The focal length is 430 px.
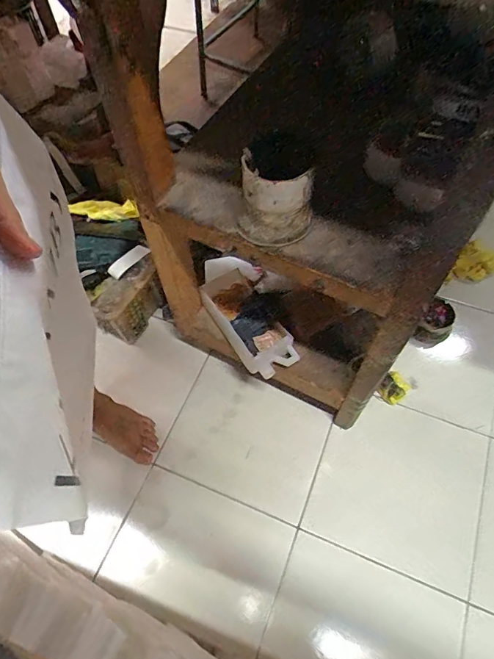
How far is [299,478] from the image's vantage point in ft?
2.63

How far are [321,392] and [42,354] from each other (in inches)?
23.25

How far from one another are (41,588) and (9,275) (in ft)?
2.02

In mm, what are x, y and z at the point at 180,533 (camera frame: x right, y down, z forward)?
(-119, 368, 776)

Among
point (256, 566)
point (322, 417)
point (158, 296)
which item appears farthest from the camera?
point (158, 296)

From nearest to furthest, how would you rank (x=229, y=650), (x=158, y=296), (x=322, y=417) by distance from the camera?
(x=229, y=650), (x=322, y=417), (x=158, y=296)

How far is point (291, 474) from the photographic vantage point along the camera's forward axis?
2.642ft

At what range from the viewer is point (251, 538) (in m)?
0.77

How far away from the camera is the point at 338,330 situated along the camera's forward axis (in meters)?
0.73

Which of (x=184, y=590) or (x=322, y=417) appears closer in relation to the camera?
(x=184, y=590)

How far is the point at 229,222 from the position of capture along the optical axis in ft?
1.77

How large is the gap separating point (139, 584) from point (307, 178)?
2.359ft

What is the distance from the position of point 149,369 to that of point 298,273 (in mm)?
508

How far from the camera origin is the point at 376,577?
731 mm

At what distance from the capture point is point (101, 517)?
31.75 inches

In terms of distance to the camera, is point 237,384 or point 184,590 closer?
point 184,590

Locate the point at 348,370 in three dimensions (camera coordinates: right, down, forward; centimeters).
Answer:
(17.5, 7.1, 73.5)

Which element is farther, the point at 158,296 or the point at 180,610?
the point at 158,296

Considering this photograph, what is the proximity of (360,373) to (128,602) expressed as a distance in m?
0.54

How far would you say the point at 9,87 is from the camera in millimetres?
1110

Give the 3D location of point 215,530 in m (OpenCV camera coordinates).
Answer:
(-0.057, 0.364, 0.780)

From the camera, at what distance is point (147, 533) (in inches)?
30.75

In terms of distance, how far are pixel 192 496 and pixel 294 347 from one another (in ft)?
1.11
